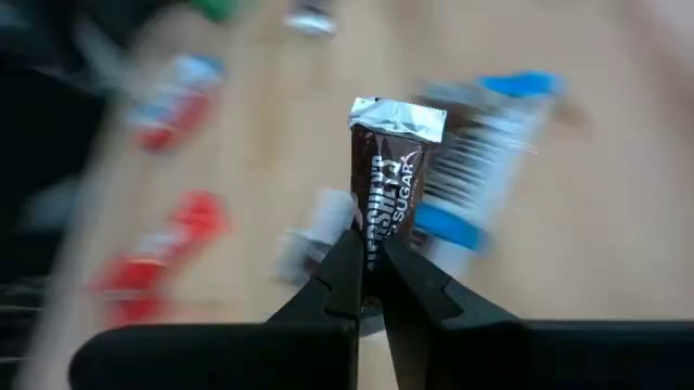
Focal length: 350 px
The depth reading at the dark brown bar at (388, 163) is 0.106 meters.
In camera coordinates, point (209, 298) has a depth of 0.232 meters.
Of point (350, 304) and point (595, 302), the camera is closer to point (350, 304).
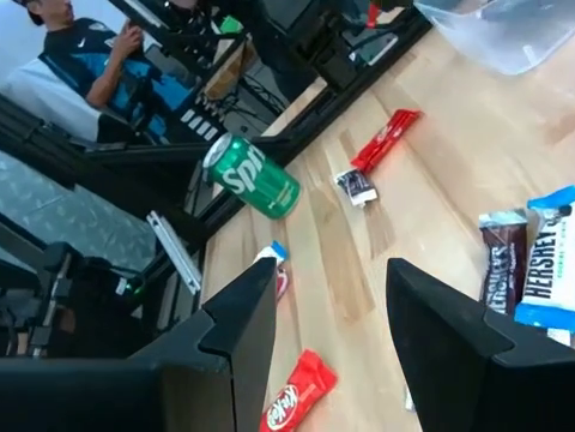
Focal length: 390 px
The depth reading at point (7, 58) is 3.091 meters.
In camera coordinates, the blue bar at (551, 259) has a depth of 0.223 meters.
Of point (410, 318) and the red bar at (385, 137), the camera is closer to point (410, 318).
